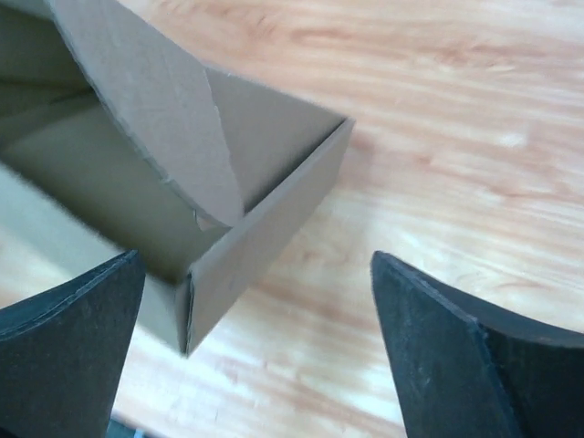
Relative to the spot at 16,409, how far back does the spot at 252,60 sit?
299 mm.
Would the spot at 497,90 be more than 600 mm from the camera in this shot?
No.
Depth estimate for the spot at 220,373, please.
283 mm.
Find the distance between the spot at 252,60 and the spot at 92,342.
325 mm.
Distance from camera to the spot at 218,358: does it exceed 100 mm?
Yes.
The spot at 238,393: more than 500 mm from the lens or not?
No.
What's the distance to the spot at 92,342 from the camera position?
102 mm.
